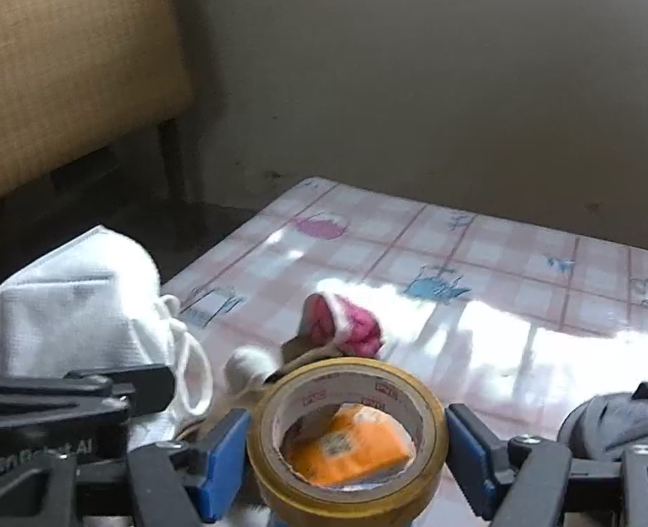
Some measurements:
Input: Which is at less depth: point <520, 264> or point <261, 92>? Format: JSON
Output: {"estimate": "point <520, 264>"}
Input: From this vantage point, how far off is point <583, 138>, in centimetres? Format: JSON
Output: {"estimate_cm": 99.4}
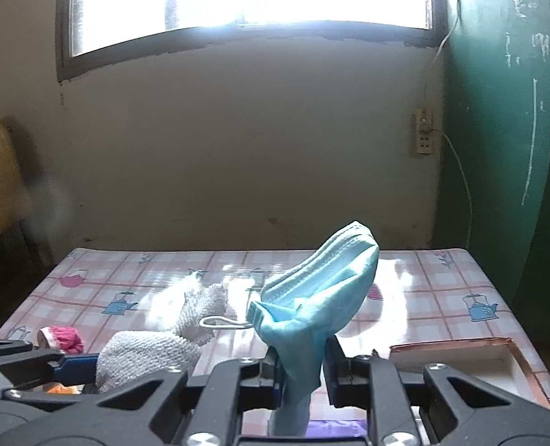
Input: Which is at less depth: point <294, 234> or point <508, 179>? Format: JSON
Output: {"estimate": "point <508, 179>"}
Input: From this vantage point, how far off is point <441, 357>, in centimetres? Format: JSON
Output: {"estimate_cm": 33.2}
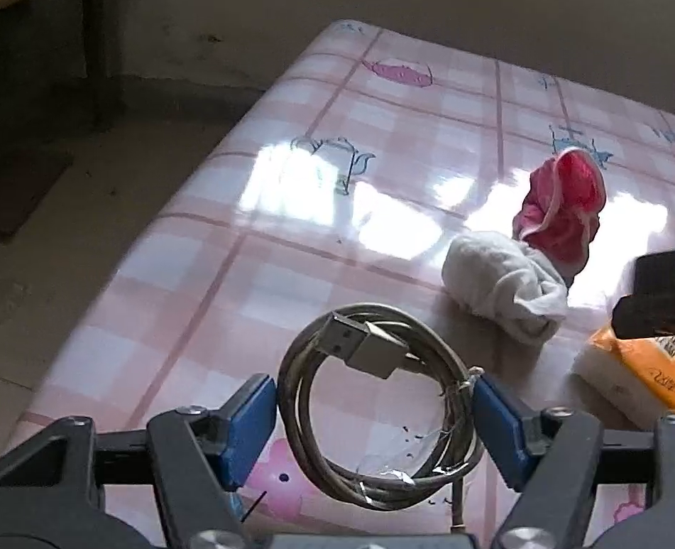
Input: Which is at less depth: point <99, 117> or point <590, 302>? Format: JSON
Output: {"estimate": "point <590, 302>"}
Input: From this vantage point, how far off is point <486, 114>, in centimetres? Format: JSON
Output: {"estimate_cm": 39.9}
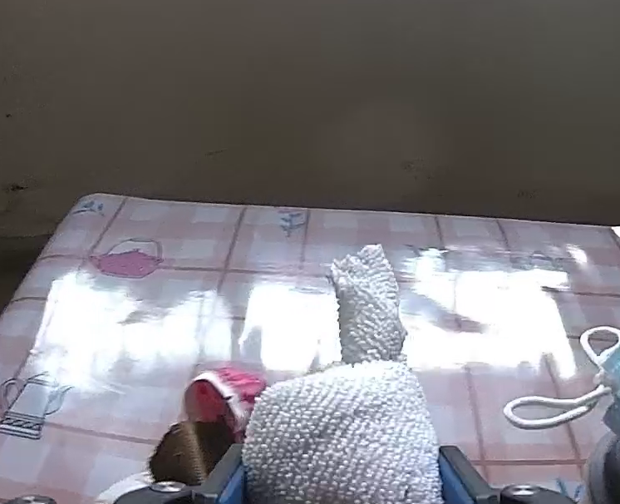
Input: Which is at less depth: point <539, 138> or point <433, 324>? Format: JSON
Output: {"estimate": "point <433, 324>"}
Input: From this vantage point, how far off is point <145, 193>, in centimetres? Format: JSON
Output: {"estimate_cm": 118.9}
